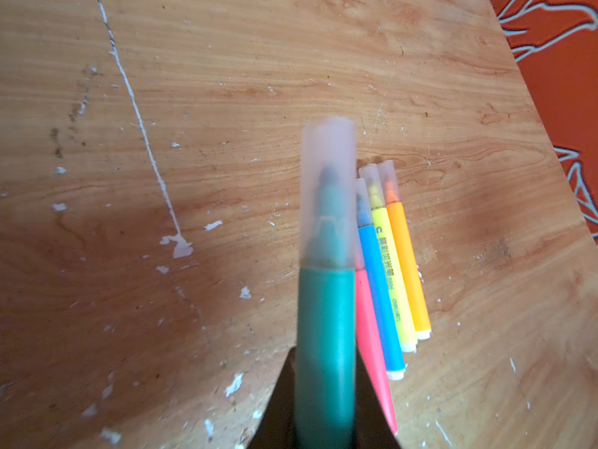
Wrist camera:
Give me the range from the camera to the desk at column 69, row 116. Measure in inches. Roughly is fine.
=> 6in from the camera.
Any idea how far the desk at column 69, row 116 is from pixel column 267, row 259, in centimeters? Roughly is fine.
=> Best guess: 13cm.
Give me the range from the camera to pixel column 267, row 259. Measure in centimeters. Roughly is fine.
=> Pixel column 267, row 259 sits about 17cm away.
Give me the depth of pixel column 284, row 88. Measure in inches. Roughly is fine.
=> The camera is 8in from pixel column 284, row 88.
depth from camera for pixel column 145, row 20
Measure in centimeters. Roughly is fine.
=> Close to 17cm.
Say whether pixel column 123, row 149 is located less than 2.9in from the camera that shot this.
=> No.
